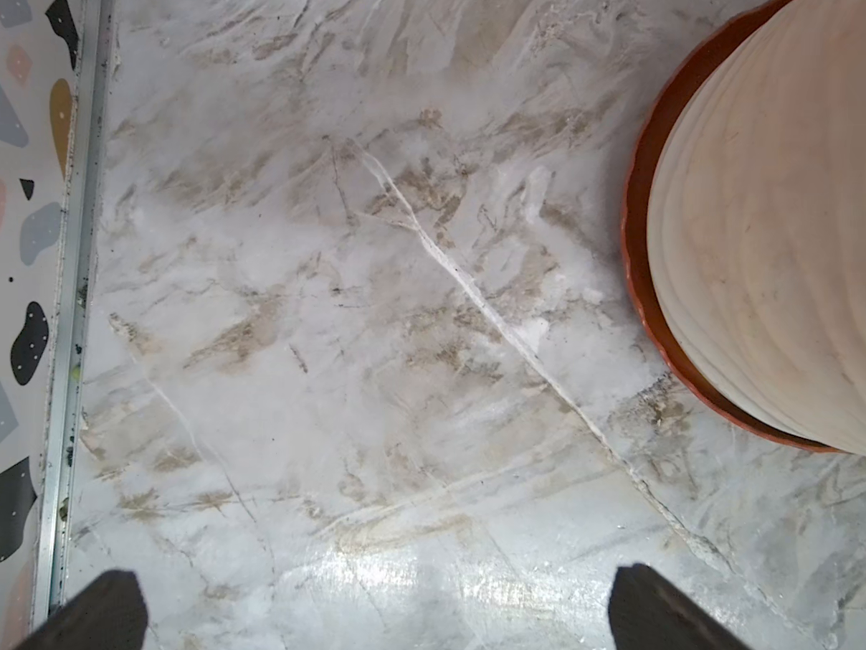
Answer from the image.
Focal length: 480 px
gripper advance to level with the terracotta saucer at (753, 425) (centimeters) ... 13.1
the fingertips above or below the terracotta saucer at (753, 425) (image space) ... below
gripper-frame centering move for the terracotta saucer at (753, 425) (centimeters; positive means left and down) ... -18.9, 6.6
